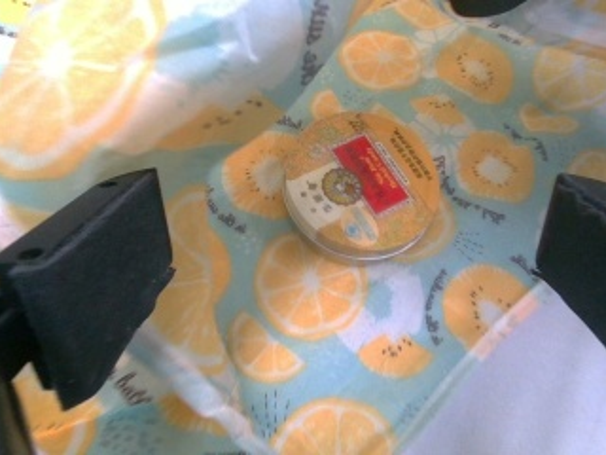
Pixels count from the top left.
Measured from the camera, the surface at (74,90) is 0.088m away.
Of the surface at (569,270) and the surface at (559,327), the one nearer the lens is the surface at (569,270).
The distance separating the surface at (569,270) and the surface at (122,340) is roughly 0.090m.
